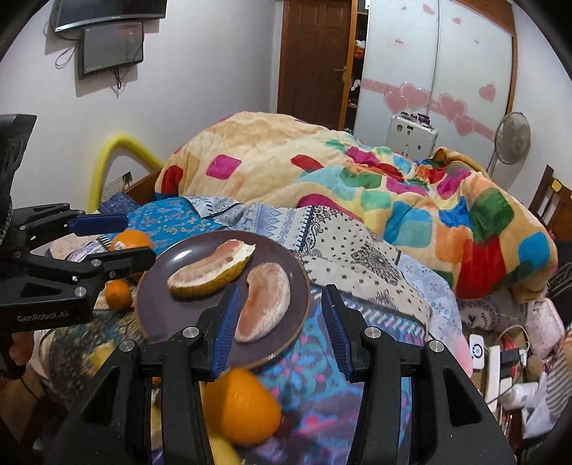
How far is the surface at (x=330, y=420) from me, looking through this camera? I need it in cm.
14.0 cm
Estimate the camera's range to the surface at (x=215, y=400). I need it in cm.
11.2 cm
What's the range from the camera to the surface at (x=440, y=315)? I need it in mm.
342 mm
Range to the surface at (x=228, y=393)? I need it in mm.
114 mm
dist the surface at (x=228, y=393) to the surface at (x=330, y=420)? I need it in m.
0.101 m
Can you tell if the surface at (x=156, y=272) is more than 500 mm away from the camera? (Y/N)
N
